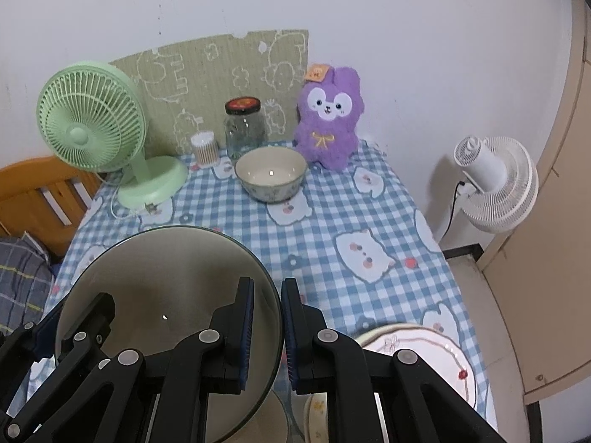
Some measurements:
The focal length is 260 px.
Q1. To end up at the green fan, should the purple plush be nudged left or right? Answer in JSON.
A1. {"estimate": "left"}

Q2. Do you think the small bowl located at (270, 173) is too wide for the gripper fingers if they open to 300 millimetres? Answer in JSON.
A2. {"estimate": false}

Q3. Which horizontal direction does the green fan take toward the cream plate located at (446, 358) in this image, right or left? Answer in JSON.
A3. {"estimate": "right"}

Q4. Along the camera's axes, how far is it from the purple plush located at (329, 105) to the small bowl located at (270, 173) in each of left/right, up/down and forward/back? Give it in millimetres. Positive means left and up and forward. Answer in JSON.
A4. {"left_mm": 114, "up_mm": -136, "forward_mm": 21}

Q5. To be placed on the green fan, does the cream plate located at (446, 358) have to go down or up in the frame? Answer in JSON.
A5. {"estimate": "up"}

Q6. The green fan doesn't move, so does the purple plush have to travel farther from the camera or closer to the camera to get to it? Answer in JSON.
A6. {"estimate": "closer"}

